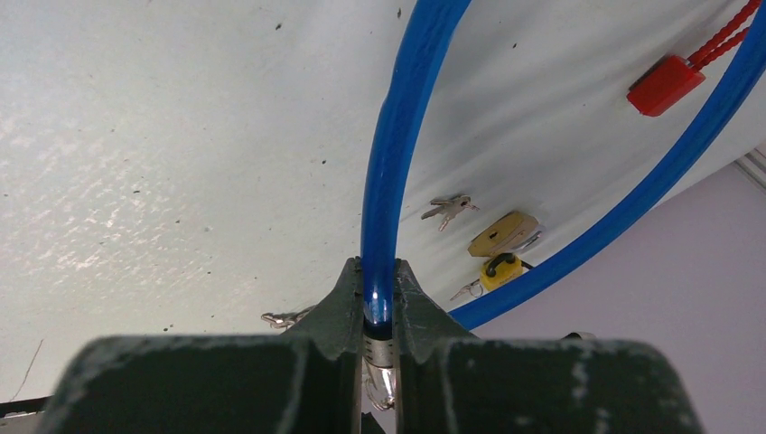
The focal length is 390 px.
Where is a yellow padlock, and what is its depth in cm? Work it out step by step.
Position in the image: (501, 268)
Edge pixels: (479, 281), (519, 259)
Size in pixels = √((519 − 479)² + (281 − 259)²) = 46 px
True size ≈ 5.0 cm
Distance from the camera = focal length × true size ÷ size in pixels = 390 × 5.0 ÷ 46 = 42.4 cm
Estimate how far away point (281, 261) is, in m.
0.219
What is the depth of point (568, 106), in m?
0.218
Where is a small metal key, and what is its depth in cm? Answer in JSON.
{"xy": [451, 207], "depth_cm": 25.8}
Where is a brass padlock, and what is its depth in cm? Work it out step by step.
Position in the image: (517, 230)
Edge pixels: (479, 256), (535, 218)
Size in pixels = √((535 − 479)² + (256 − 218)²) = 68 px
True size ≈ 6.0 cm
Distance from the camera = focal length × true size ÷ size in pixels = 390 × 6.0 ÷ 68 = 34.4 cm
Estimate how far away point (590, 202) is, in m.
0.434
